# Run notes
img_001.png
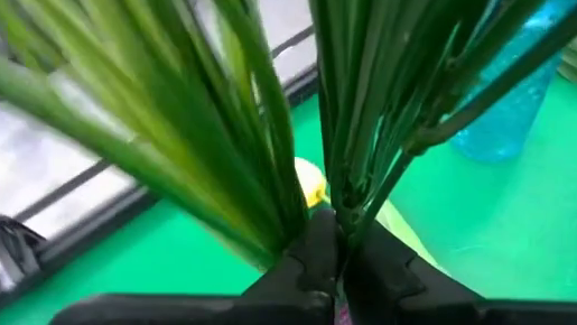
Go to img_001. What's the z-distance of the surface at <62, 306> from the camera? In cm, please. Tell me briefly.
Maybe 26.3 centimetres.
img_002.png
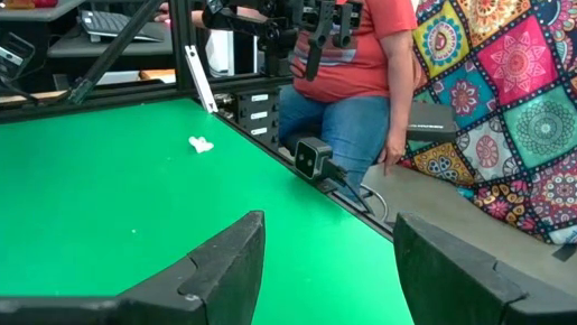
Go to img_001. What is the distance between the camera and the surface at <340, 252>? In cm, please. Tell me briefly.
Approximately 8.3 centimetres.
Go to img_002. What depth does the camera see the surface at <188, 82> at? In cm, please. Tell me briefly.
Roughly 78.5 centimetres.
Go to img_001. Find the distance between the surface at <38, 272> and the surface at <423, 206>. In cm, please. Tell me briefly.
Close to 28.9 centimetres.
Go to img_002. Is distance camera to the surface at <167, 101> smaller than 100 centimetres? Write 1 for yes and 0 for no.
1
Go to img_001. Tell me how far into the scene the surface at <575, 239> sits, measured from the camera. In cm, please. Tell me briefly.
Roughly 22.2 centimetres from the viewpoint.
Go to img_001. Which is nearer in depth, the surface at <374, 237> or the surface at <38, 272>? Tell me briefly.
That's the surface at <374, 237>.
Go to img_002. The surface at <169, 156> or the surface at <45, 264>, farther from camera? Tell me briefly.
Probably the surface at <169, 156>.
